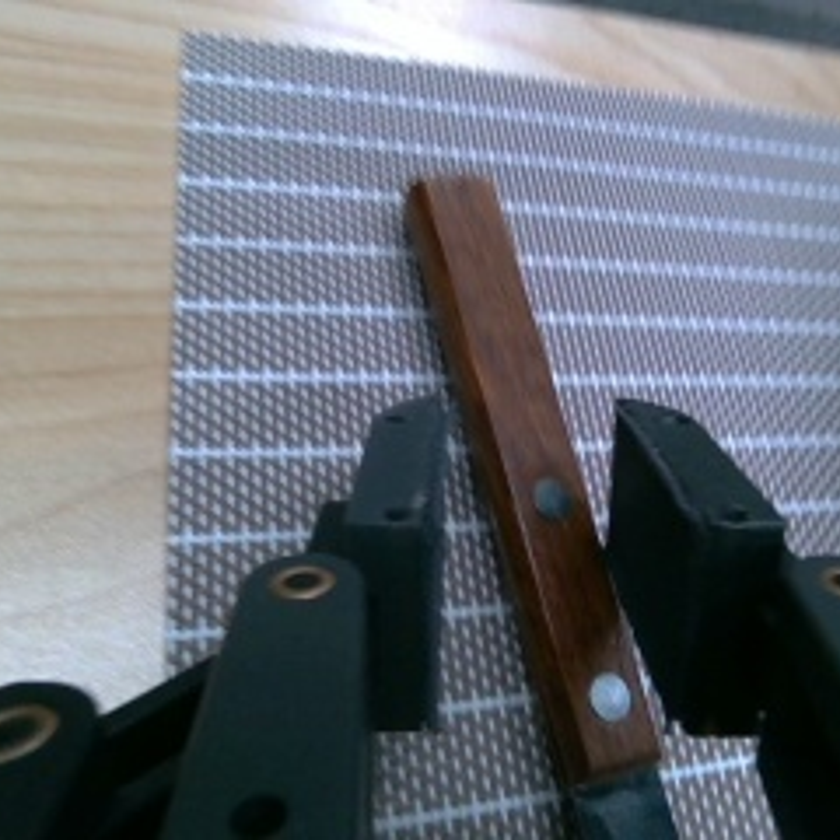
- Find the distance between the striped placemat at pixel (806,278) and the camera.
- 16.7 centimeters
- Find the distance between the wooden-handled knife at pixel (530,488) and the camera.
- 9.7 centimeters
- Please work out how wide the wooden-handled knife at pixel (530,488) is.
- 1.3 centimeters
